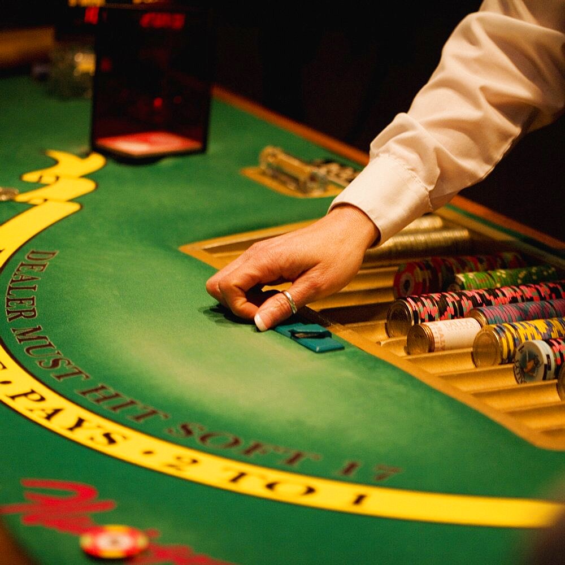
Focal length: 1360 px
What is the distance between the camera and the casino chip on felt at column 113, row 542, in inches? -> around 30.0 in
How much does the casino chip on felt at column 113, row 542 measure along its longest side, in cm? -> around 3.9 cm
